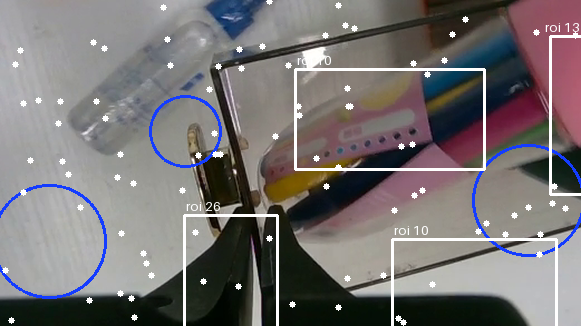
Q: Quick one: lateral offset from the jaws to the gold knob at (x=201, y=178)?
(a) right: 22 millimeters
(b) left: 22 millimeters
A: b
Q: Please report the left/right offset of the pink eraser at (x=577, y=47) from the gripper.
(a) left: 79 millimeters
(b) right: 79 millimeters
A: b
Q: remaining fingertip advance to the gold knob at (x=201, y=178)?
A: 16 millimeters.
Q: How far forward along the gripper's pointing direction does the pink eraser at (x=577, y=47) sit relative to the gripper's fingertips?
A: 9 millimeters.
